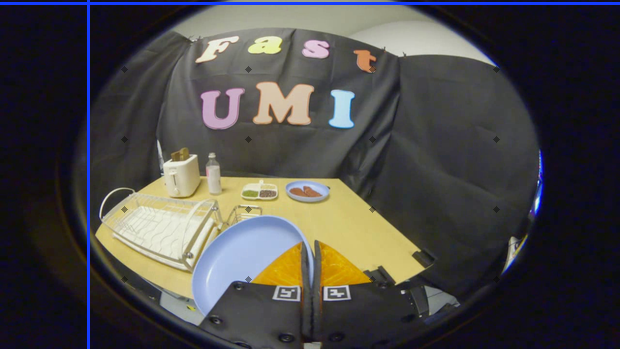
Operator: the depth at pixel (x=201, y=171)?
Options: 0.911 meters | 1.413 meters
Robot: 0.911 meters
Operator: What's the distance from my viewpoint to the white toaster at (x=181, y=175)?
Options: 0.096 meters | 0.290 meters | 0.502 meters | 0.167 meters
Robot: 0.502 meters
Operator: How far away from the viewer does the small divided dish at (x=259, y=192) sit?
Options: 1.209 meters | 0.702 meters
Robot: 0.702 meters
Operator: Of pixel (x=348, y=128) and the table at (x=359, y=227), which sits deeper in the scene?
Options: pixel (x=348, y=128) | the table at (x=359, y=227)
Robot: pixel (x=348, y=128)
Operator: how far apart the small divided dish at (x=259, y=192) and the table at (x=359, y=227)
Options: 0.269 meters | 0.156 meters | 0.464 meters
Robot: 0.464 meters
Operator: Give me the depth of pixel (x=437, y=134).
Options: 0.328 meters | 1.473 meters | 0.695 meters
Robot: 0.695 meters
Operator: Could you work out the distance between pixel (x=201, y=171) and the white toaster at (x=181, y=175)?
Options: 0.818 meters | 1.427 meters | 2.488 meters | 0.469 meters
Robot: 0.469 meters
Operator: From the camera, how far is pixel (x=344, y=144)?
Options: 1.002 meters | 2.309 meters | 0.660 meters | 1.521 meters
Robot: 1.002 meters
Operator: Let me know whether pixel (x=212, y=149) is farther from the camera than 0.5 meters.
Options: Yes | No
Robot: Yes
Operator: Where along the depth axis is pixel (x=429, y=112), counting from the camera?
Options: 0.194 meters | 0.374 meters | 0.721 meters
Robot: 0.721 meters
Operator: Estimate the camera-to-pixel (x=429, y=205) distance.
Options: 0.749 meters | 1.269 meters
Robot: 0.749 meters
